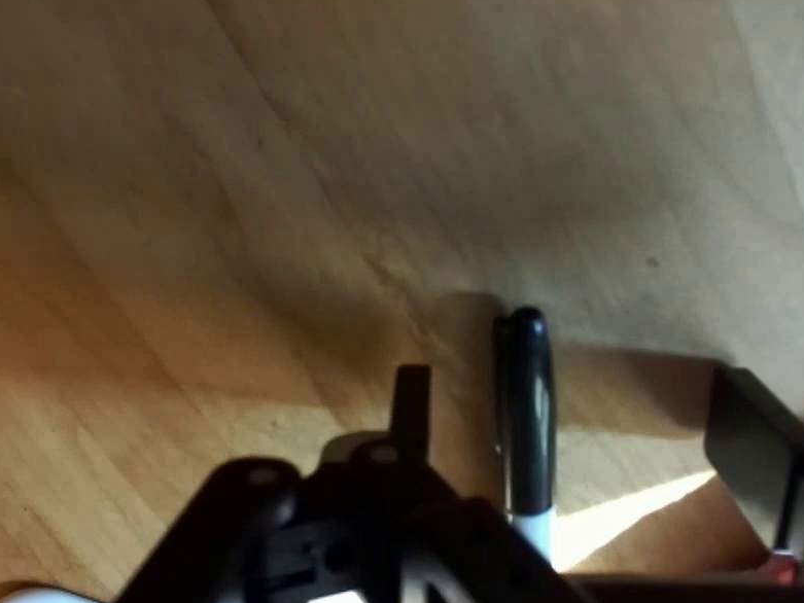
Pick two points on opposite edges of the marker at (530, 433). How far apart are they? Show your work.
Real size ≈ 1.3 cm
Opposite edges: (498, 435), (556, 433)
Size in pixels = √((556 − 498)² + (435 − 433)²) = 58 px
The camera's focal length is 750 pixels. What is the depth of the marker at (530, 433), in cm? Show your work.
Depth = focal length × real size ÷ size in pixels = 750 × 1.3 ÷ 58 = 16.8 cm
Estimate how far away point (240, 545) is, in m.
0.10
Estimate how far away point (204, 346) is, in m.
0.18
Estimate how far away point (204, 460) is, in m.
0.20
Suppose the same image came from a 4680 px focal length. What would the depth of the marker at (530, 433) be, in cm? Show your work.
Depth = focal length × real size ÷ size in pixels = 4680 × 1.3 ÷ 58 = 104.9 cm
